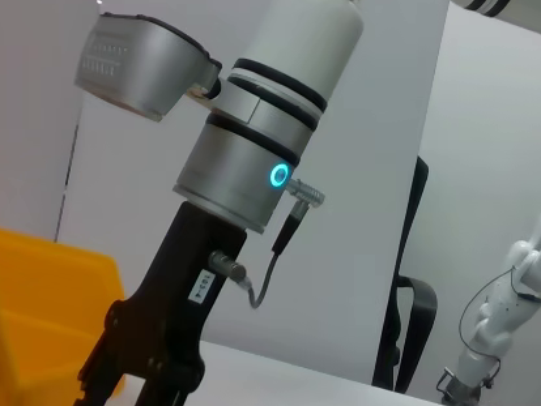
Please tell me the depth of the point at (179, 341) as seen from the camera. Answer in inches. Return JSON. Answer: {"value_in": 17.1}
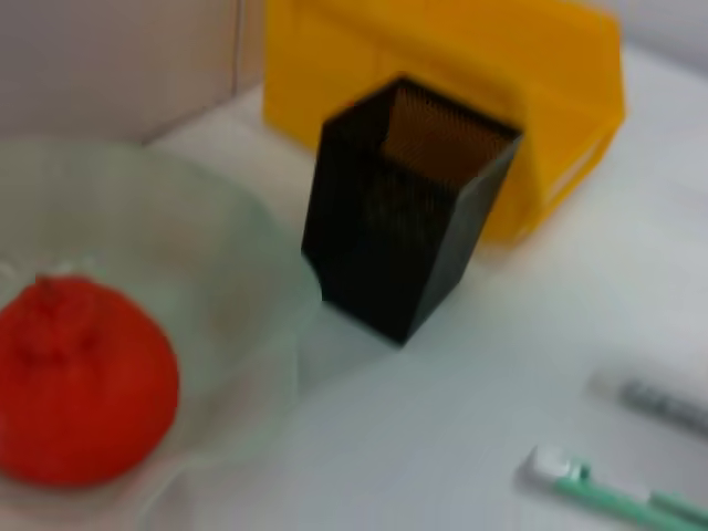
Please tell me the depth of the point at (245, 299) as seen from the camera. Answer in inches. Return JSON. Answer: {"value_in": 12.8}
